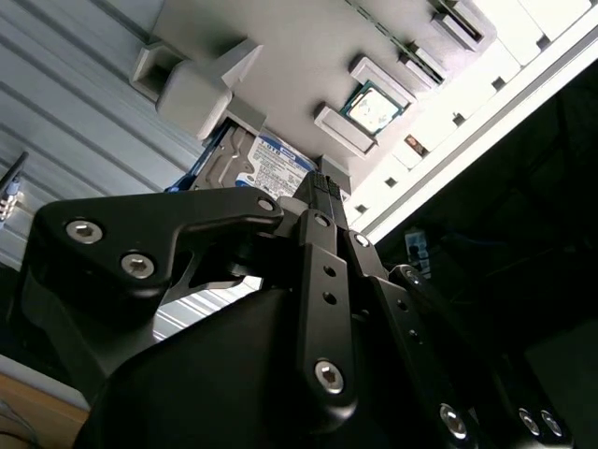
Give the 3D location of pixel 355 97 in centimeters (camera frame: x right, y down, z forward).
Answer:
(4.7, -10.1, 30.0)

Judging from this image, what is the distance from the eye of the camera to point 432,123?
32.3cm

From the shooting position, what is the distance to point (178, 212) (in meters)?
0.09

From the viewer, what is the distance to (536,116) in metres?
1.09

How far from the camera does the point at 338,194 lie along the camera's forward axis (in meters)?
0.16

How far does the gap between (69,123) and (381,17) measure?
29.1 cm

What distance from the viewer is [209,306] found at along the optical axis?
0.46 m

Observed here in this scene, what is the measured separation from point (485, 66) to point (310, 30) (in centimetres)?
14.4

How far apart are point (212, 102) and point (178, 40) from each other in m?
0.15

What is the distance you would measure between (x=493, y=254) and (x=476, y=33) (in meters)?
1.27

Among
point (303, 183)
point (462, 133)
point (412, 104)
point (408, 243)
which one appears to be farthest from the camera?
point (408, 243)

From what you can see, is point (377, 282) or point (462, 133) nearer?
point (377, 282)

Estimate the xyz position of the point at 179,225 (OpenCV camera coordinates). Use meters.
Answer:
(-0.028, 0.001, 0.087)

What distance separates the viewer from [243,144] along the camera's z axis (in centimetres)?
27.1

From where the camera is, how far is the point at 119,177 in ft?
1.21

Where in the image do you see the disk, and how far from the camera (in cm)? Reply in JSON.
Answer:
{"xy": [272, 168], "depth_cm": 27.4}

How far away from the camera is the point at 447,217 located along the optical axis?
1.29 metres

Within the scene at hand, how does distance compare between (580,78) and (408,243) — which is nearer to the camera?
(580,78)
